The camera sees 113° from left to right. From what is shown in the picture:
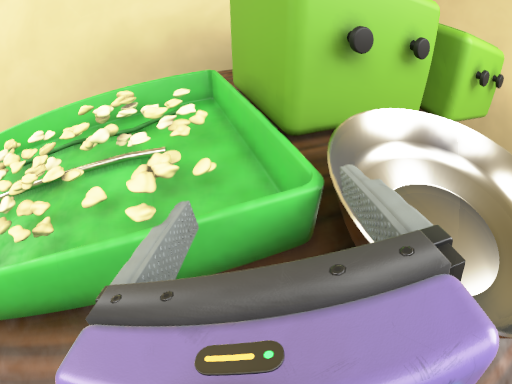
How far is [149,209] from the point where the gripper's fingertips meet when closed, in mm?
183

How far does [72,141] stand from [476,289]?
855mm

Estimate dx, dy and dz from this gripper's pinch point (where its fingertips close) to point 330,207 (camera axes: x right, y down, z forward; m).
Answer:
(0.108, 0.019, 0.203)

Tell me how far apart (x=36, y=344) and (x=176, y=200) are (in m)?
0.30

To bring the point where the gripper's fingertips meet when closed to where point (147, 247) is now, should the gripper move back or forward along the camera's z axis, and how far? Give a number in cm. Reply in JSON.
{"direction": "back", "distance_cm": 5.7}

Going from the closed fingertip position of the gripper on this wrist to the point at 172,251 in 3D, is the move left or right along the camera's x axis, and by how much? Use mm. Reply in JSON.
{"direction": "left", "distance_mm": 56}

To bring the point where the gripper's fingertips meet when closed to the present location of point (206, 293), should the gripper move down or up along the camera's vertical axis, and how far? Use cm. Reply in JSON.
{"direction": "down", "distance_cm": 2.4}

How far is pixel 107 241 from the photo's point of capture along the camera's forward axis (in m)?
0.22

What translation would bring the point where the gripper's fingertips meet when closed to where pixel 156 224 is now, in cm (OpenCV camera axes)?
(-14.8, 4.1, 16.1)

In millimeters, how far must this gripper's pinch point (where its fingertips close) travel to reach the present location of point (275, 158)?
202

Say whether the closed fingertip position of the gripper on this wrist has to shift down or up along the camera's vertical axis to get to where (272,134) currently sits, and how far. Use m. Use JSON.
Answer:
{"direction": "up", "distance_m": 0.087}

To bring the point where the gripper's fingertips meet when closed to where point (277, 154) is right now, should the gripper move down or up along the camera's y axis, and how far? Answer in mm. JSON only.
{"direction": "up", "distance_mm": 59}

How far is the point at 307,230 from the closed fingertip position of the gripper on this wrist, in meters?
0.15

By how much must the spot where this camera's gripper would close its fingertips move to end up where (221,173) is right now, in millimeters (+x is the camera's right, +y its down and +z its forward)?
(-65, -36, 247)

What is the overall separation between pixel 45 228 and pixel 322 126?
1.776ft

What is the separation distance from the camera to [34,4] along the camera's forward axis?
23.98 inches

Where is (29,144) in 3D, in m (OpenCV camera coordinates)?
(-0.647, -0.136, 0.533)

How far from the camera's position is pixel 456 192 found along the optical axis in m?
0.40

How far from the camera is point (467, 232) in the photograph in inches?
12.84

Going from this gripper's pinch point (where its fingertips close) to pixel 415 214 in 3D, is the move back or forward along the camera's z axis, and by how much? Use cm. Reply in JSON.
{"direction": "back", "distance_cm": 9.1}
